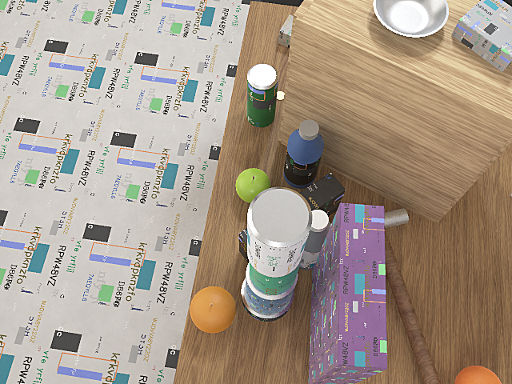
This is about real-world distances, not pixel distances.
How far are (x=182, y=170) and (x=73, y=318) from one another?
599 millimetres

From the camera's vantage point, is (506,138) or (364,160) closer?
(506,138)

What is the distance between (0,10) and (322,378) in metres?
2.064

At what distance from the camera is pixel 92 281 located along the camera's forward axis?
69.39 inches

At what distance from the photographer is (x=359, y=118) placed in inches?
32.73

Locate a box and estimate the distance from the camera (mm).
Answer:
(350, 298), 615 mm

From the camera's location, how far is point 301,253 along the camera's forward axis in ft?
2.000

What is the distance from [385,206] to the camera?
98.5cm

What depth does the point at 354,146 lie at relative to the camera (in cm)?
90.4

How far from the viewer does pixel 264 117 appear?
1.006 m

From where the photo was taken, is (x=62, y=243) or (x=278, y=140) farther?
(x=62, y=243)

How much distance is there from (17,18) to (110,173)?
2.613 ft

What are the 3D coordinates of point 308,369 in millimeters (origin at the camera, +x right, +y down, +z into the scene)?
(83, 279, 871)

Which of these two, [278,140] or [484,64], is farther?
[278,140]

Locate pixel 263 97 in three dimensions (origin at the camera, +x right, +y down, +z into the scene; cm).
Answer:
(1.3, -16.2, 94.5)

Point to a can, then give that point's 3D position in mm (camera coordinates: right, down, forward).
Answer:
(278, 230), at (22, 39, 550)

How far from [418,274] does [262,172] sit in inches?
12.46

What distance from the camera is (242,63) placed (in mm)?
1102

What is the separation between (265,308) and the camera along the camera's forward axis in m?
0.829
